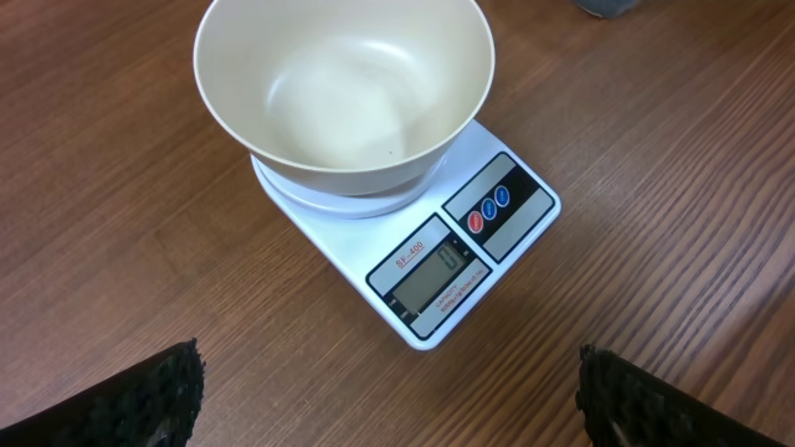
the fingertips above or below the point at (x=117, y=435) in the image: above
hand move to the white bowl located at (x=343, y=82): 3.9 cm to the left, then 3.6 cm up, then 23.5 cm forward
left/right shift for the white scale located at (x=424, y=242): 1.8 cm to the right
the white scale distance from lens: 27.1 cm
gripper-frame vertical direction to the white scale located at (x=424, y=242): down
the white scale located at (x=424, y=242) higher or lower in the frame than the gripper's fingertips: higher
